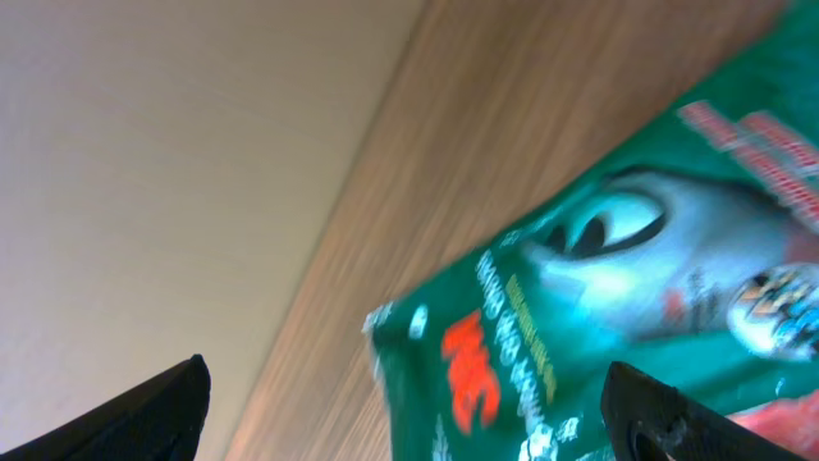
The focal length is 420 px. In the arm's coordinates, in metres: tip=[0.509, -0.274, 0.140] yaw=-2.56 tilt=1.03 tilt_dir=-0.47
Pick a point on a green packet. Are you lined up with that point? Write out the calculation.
Green packet: pixel (653, 274)
Where the gripper would land if lowered vertically: (585, 395)
Error right in the picture ~ 0.038 m
Error up in the picture ~ 0.048 m
Picture right, in the arm's axes = (cos(yaw), sin(yaw)) = (cos(-2.56), sin(-2.56)) = (-0.836, -0.549)
Picture up, in the arm's axes = (-sin(yaw), cos(yaw)) = (0.549, -0.836)
Move = error right * picture right + error up * picture up = 0.038 * (-0.836, -0.549) + 0.048 * (0.549, -0.836) = (-0.005, -0.061) m
New position = tip + move = (0.509, -0.274) + (-0.005, -0.061) = (0.504, -0.335) m
Distance to move = sqrt((-0.005)**2 + (-0.061)**2) = 0.061 m
Lined up (within 0.02 m)? 0.061 >= 0.02, so no
